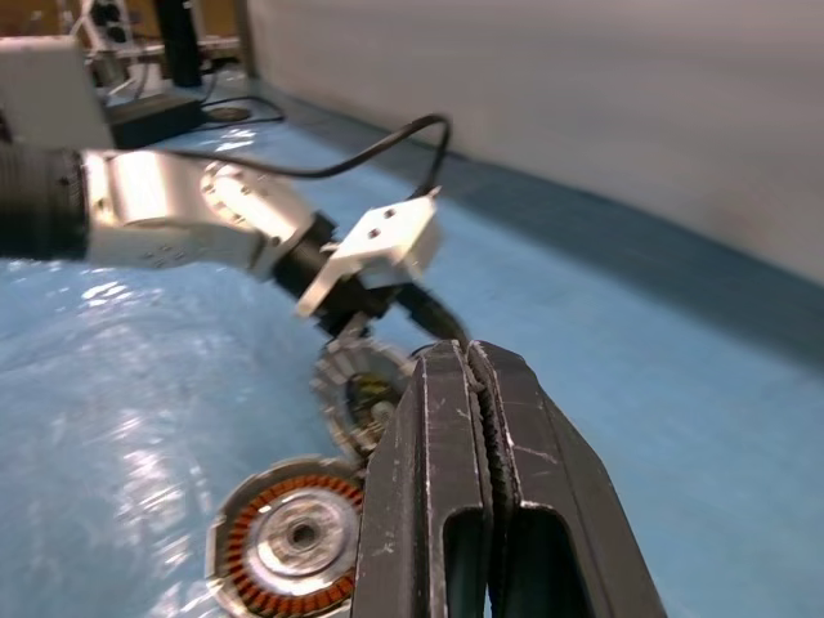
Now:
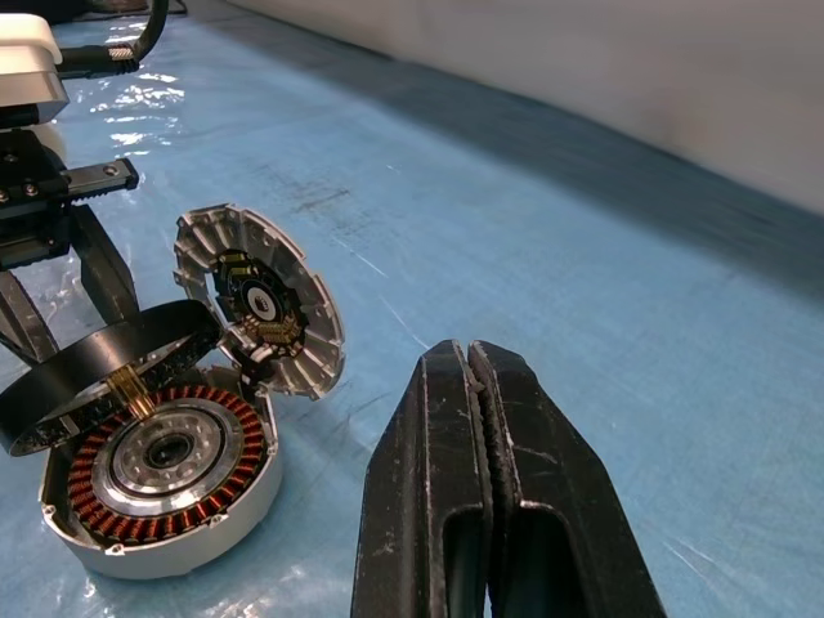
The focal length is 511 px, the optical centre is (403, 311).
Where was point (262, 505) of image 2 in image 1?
hidden
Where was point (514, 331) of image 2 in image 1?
[587, 434]
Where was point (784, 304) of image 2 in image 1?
out of view
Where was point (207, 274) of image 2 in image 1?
[340, 388]
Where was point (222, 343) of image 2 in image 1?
[343, 441]
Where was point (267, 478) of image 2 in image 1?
hidden
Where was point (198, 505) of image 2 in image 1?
[330, 585]
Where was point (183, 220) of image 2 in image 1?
[326, 349]
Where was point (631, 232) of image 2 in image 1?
[697, 335]
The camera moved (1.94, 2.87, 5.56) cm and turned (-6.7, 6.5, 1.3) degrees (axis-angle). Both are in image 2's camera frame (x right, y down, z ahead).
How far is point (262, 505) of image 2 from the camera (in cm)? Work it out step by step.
Same point in image 1: hidden, so can't triangulate
Depth by eye ≈ 21.2 cm
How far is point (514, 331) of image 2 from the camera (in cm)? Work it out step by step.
Same point in image 1: (587, 434)
Lens distortion: small
Corrected for the turn = (587, 434) rotated by (6.7, -6.5, -1.3) degrees = (523, 366)
Disparity in y = 366 − 331 = 35 px
Pixels from centre = 366 − 311 = 55 px
Depth = (focal length × move down − pixels from centre × move ahead) ÷ disparity = (511 × 2.87 − 55 × 5.56) ÷ 35 = (1466.57 − 305.8) ÷ 35 = 1160.77 ÷ 35 = 33.2 cm
